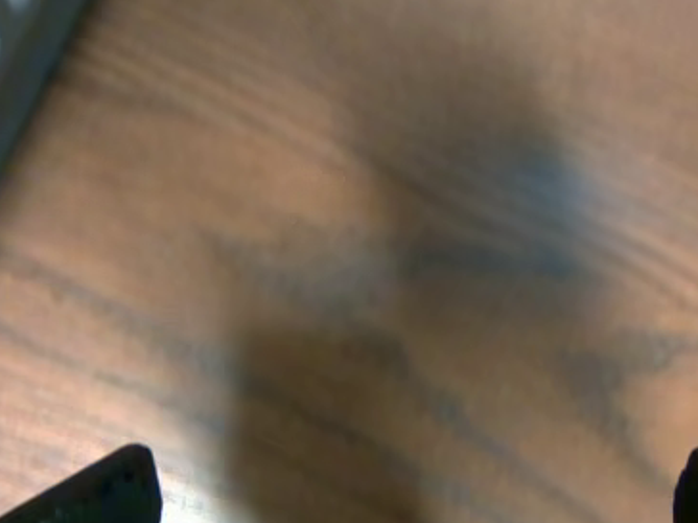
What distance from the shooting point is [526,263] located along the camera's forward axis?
201 millimetres

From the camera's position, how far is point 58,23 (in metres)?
0.20

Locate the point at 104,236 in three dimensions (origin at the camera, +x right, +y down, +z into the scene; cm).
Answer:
(-7.3, -0.8, 19.6)

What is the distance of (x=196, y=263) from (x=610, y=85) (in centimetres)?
15.7

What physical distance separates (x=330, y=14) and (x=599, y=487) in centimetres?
18.0

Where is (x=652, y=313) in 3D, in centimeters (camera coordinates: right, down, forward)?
(10.2, 1.7, 20.0)

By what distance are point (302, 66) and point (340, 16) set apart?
0.078 feet

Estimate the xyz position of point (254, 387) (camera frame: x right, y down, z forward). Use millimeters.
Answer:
(-28, 38, 188)

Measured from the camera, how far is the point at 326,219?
0.20 m

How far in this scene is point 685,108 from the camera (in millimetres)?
218

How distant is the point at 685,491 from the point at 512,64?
0.545 ft

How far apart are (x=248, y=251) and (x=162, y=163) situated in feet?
0.13

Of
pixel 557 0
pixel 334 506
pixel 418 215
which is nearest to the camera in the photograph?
pixel 334 506

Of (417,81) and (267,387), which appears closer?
(267,387)

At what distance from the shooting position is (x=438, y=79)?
0.703 feet

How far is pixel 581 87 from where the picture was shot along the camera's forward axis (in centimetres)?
21.7

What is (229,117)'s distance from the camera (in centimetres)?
20.6

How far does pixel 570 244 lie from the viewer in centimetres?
20.4

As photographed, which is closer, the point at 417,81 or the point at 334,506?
the point at 334,506

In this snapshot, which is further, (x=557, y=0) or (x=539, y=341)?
(x=557, y=0)

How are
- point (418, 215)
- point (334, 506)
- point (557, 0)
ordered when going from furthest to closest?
point (557, 0) > point (418, 215) > point (334, 506)

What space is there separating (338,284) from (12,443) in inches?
3.98

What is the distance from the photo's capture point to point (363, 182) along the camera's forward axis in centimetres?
20.4
